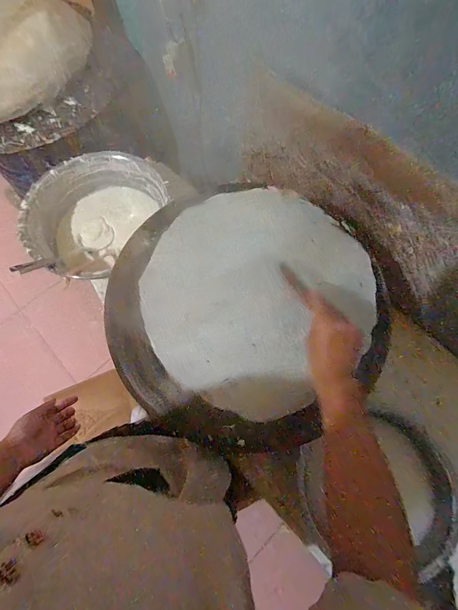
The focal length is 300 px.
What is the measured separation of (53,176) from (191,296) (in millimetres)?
680

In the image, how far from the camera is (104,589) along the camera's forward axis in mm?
290

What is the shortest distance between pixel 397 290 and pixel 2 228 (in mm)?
2079

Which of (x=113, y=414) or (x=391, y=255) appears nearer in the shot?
(x=391, y=255)

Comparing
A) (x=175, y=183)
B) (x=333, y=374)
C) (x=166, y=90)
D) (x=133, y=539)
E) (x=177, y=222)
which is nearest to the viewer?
(x=133, y=539)

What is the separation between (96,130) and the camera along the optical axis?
2.898 ft

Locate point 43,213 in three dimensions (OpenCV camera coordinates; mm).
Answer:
(-565, -278, 918)

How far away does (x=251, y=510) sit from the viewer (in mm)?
1215

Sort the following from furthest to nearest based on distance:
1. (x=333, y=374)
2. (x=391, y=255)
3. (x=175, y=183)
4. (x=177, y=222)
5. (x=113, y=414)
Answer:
1. (x=113, y=414)
2. (x=175, y=183)
3. (x=391, y=255)
4. (x=177, y=222)
5. (x=333, y=374)

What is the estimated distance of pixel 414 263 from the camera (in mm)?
745

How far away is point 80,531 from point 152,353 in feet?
0.885

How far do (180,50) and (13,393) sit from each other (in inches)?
57.17

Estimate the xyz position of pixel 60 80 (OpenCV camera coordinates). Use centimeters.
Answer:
(-45.5, -60.6, 81.1)

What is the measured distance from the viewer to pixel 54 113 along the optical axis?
2.781 ft

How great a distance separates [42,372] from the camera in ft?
4.563

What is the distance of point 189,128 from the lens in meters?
0.912

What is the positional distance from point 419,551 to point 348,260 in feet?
1.939

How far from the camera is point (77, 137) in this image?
881 mm

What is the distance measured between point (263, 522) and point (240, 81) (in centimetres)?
146.4

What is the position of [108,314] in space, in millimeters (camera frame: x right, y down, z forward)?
(-227, 17, 568)

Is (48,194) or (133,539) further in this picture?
(48,194)

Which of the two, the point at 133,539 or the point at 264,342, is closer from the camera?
the point at 133,539

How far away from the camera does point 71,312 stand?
154.4cm
